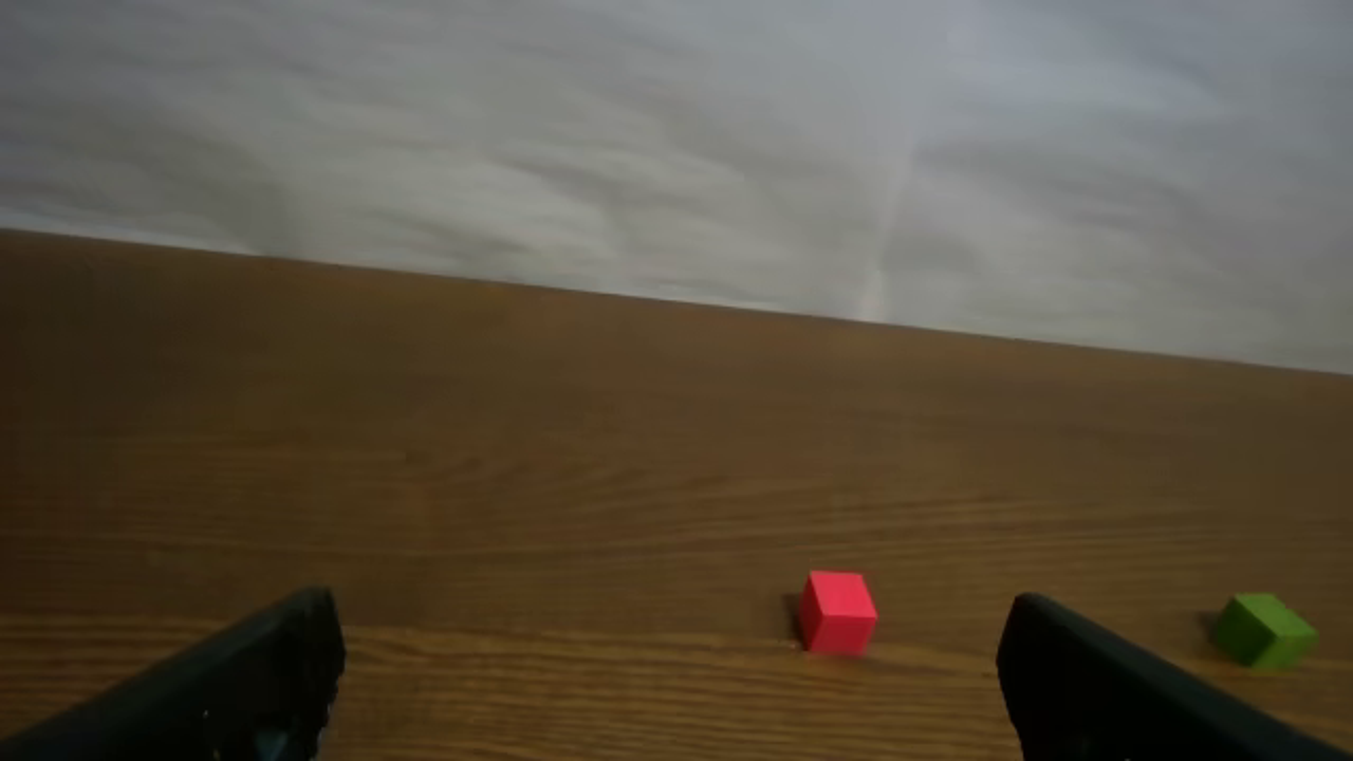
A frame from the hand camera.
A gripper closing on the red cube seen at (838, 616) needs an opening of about 3 centimeters.
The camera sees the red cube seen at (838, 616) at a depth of 30 centimeters.
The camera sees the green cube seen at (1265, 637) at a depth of 34 centimeters.
